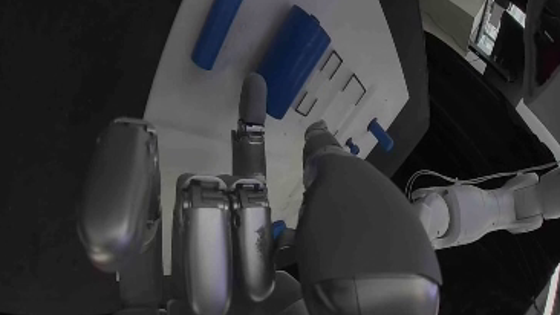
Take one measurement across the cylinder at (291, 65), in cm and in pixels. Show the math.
Physical size ≈ 3.1 cm
Edge pixels: (266, 50), (307, 76)
Apparent size = √((307 − 266)² + (76 − 50)²) = 49 px
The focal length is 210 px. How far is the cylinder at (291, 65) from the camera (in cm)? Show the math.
Distance from the camera = focal length × physical size / apparent size = 210 × 3.1 / 49 = 13.3 cm
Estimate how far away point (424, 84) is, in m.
0.368
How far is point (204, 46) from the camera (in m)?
0.108
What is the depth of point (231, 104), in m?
0.160
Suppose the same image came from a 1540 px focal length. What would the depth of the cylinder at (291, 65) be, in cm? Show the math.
Distance from the camera = focal length × physical size / apparent size = 1540 × 3.1 / 49 = 97.4 cm
